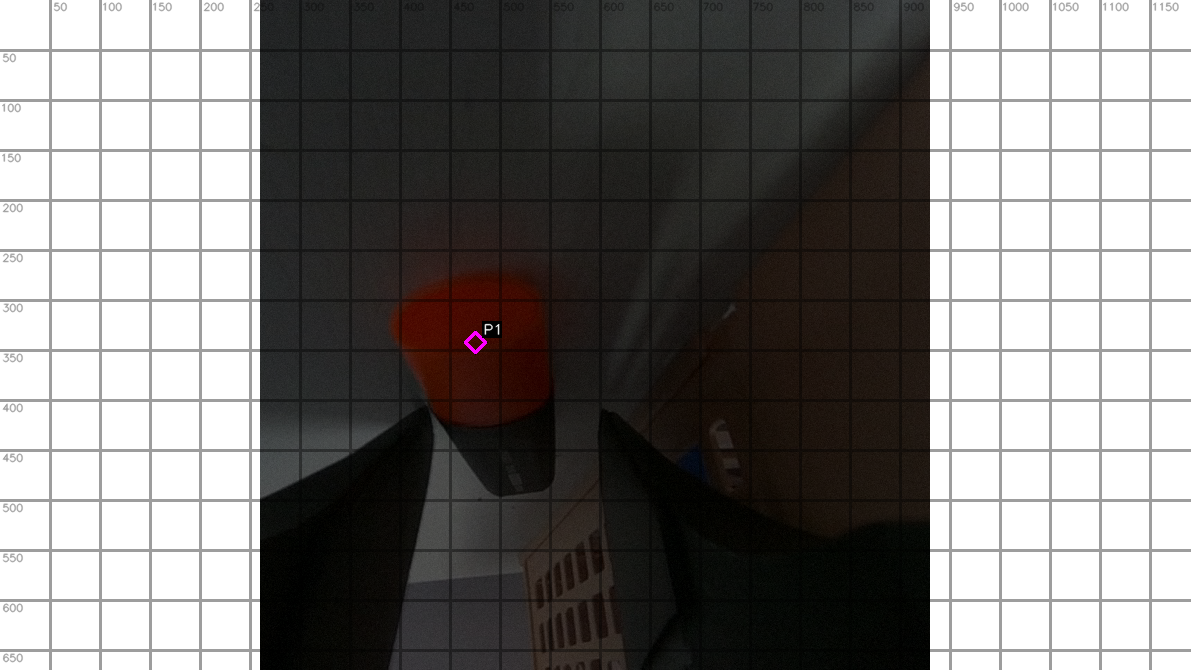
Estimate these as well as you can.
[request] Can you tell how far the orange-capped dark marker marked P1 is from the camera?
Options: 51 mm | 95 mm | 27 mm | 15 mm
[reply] 95 mm
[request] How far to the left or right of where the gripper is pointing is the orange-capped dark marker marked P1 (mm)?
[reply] left 4 mm
